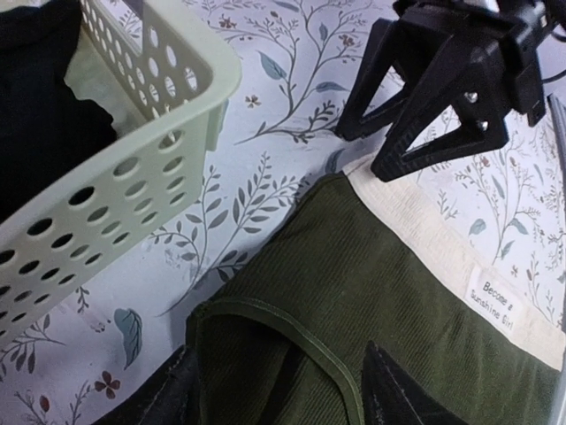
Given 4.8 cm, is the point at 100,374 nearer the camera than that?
No.
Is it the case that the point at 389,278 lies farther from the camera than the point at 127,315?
Yes.
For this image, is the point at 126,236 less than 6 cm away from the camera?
No.
